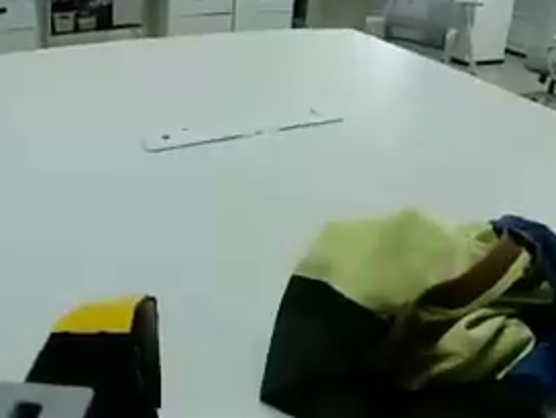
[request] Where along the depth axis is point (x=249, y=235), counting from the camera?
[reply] 396 millimeters
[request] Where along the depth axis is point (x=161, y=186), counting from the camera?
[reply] 455 millimeters
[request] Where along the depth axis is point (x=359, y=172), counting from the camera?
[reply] 500 millimeters
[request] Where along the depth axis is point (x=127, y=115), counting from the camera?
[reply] 604 millimeters
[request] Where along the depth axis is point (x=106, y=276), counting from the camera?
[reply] 339 millimeters
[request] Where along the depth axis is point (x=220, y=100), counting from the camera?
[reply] 666 millimeters
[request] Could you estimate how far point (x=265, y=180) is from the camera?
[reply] 478 millimeters
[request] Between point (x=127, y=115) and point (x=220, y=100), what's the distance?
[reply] 154 millimeters
